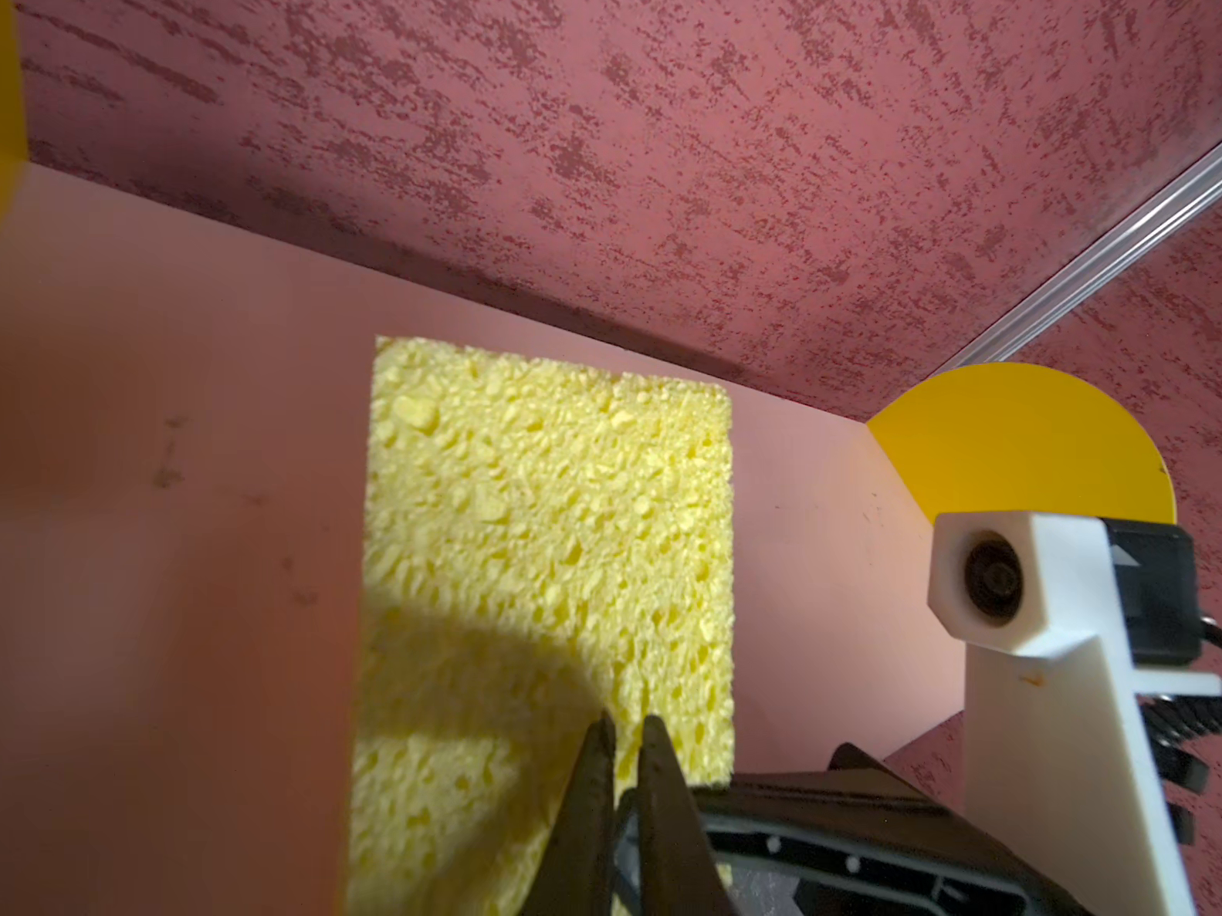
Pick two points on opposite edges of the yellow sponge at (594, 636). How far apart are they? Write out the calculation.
Actual size ≈ 7.0 cm
Opposite edges: (361, 625), (731, 643)
Size in the image = √((731 − 361)² + (643 − 625)²) = 370 px
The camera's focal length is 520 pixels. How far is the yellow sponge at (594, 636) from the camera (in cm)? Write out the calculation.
Distance from the camera = focal length × actual size ÷ size in the image = 520 × 7.0 ÷ 370 = 9.8 cm
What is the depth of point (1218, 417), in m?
0.545
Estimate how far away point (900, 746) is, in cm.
22.3
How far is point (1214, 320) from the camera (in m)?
0.555
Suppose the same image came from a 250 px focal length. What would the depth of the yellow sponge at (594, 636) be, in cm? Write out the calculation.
Distance from the camera = focal length × actual size ÷ size in the image = 250 × 7.0 ÷ 370 = 4.7 cm
